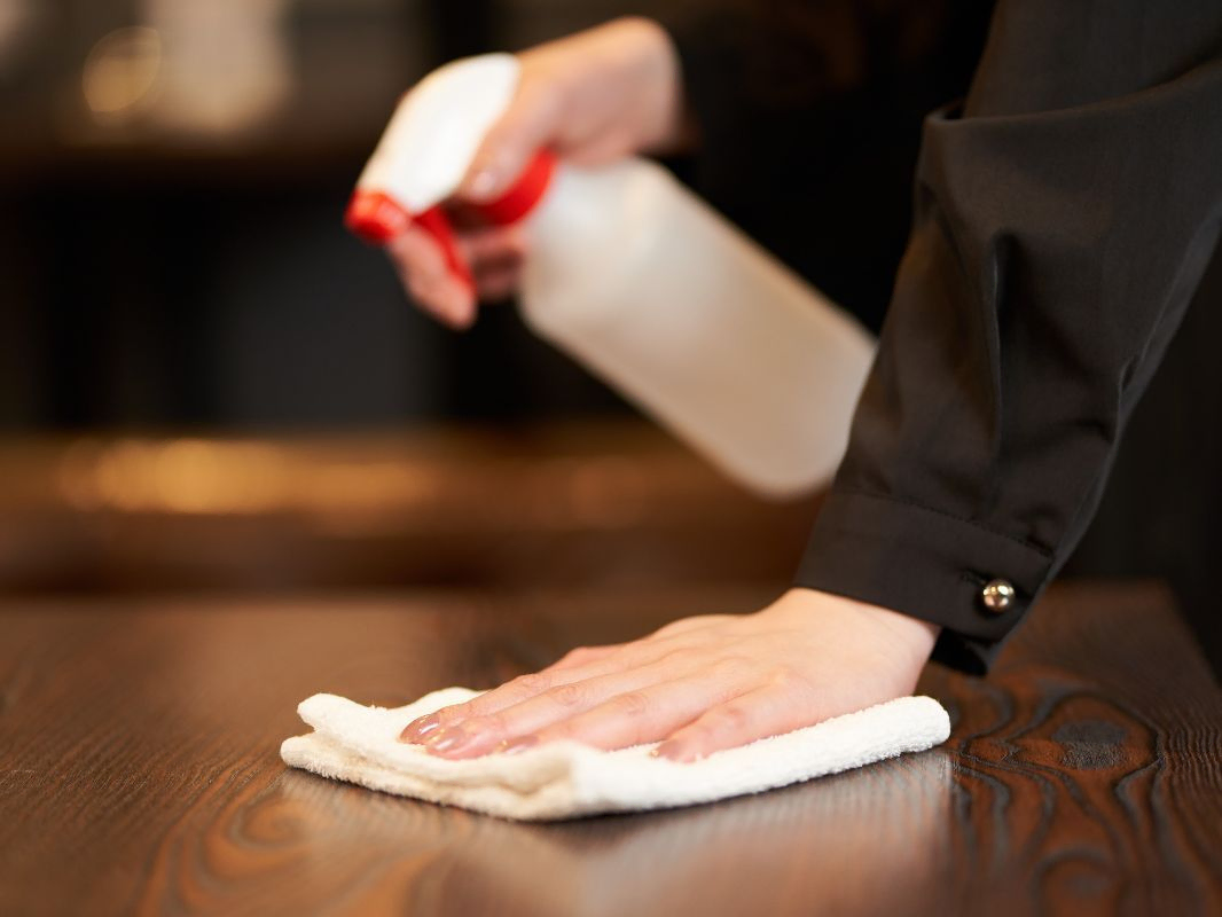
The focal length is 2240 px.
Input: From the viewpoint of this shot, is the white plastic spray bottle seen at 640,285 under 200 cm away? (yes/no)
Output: yes
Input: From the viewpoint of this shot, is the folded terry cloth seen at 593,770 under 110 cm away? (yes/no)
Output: yes
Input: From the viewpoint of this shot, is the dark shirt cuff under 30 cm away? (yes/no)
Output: no
